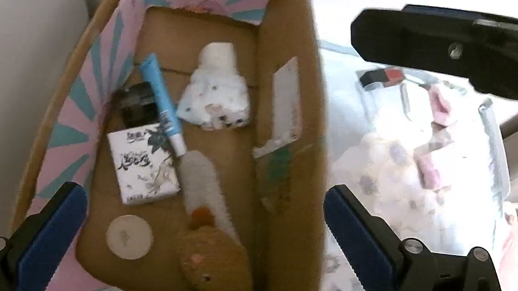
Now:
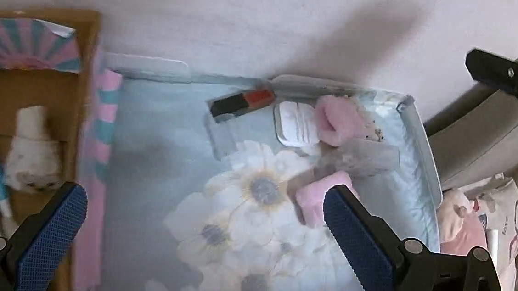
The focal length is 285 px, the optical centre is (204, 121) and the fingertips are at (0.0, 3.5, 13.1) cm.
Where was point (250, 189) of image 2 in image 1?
[389, 151]
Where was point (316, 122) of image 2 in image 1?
[430, 105]
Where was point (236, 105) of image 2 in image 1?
[379, 78]
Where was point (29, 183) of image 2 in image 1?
[220, 116]
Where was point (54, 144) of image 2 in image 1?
[244, 83]
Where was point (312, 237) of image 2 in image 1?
[428, 200]
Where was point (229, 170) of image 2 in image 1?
[375, 132]
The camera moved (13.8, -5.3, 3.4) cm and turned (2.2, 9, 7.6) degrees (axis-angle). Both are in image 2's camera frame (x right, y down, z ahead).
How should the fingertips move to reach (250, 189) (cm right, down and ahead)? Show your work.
In image 1: (389, 151)
Lens distortion: too large to triangulate
Depth ≈ 29.8 cm
Right of the camera ≈ 5.0 cm
Down from the camera ≈ 7.3 cm
From the fingertips = (right, down, depth) − fingertips = (5.0, 7.3, 29.8) − (0.0, 3.5, 13.1) = (5.0, 3.8, 16.7) cm
If I closed now, would that point be between the fingertips? no
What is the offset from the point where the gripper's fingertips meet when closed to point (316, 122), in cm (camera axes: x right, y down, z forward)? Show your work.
In image 1: (430, 105)
Lens distortion: too large to triangulate
Depth ≈ 34.3 cm
Right of the camera ≈ 14.3 cm
Down from the camera ≈ 0.1 cm
From the fingertips = (right, down, depth) − fingertips = (14.3, 0.1, 34.3) − (0.0, 3.5, 13.1) = (14.3, -3.4, 21.2) cm
If I closed now, would that point be between the fingertips? no
